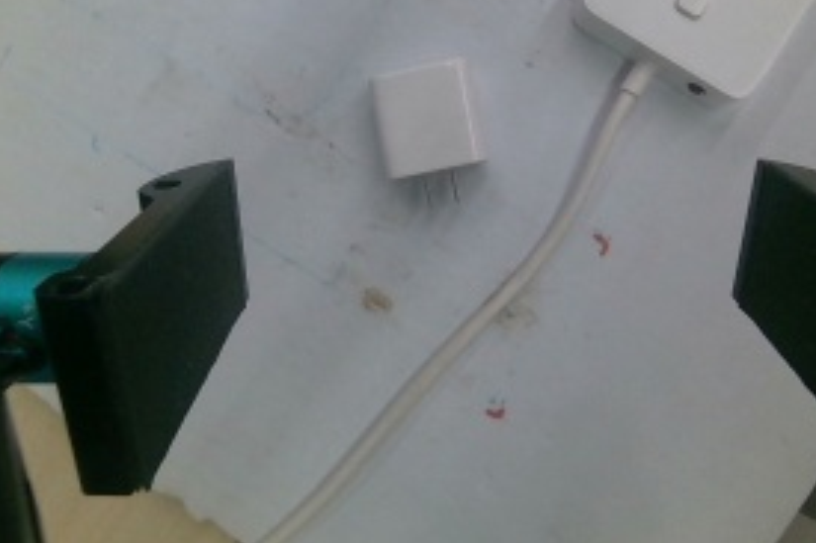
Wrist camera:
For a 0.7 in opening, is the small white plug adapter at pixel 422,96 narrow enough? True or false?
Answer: false
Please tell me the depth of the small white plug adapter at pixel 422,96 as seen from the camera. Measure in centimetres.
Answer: Roughly 28.7 cm from the viewpoint.
